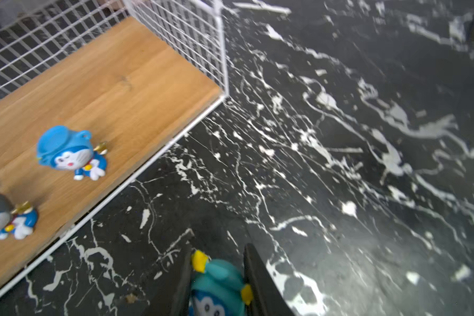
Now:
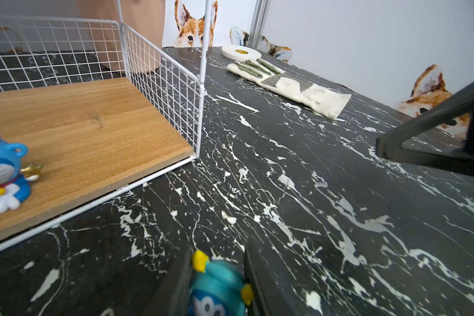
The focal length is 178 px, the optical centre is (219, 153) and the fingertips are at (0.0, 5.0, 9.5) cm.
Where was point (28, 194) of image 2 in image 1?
[106, 163]
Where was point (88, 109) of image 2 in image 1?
[113, 70]
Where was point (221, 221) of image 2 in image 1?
[260, 155]
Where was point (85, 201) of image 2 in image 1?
[146, 159]
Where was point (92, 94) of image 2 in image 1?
[109, 52]
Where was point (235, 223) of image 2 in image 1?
[273, 155]
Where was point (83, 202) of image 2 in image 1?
[145, 160]
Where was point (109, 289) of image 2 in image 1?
[185, 216]
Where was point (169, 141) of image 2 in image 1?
[196, 85]
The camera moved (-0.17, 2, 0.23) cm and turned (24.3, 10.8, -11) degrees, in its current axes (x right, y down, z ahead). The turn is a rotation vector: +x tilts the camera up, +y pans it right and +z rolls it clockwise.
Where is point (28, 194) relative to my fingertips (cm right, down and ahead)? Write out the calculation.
Match in image 1: (106, 163)
Lens distortion: small
With the camera's turn undone = (106, 163) rotated by (-24.3, -10.8, 11) degrees = (27, 221)
Shift in y = 221 - 194 = 27 px
Pixels from centre = 221 - 153 = 68 px
Depth = (focal length * move down - pixels from centre * move ahead) / shift = (178 * 2 - 68 * 0.23) / 27 = (356 - 15.64) / 27 = 340.36 / 27 = 12.6 cm
Right of the camera: about -13.6 cm
Down from the camera: about 2.7 cm
From the fingertips = (right, down, depth) - fingertips = (-13.6, 2.7, 12.6) - (0.0, 5.0, 9.5) = (-13.6, -2.3, 3.1) cm
Between the fingers? no
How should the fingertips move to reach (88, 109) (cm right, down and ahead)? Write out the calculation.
Match in image 1: (113, 70)
Lens distortion: small, but non-square pixels can throw off triangulation
Depth: about 20.6 cm
Right of the camera: about -15.1 cm
Down from the camera: about -4.8 cm
From the fingertips = (right, down, depth) - fingertips = (-15.1, -4.8, 20.6) - (0.0, 5.0, 9.5) = (-15.1, -9.8, 11.1) cm
Between the fingers? no
